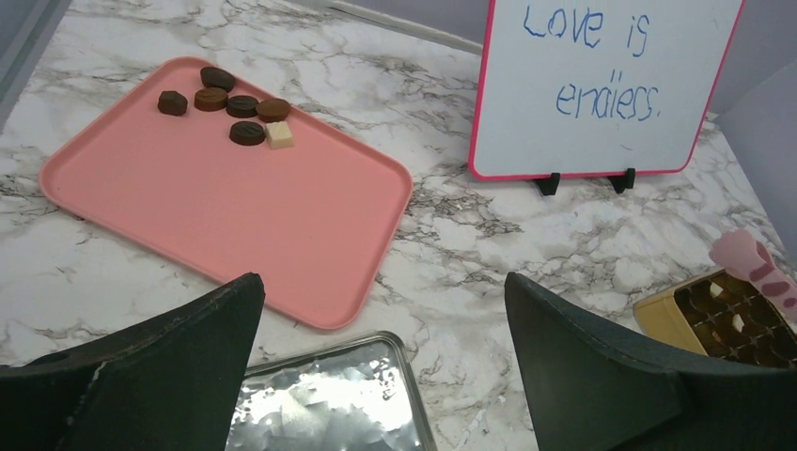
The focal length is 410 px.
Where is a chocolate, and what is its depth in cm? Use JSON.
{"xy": [211, 96], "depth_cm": 43.8}
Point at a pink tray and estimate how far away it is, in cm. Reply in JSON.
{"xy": [286, 213], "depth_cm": 41.8}
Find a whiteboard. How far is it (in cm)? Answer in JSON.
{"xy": [601, 66], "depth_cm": 51.5}
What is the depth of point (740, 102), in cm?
83.9
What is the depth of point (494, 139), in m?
0.492
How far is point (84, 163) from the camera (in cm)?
37.3
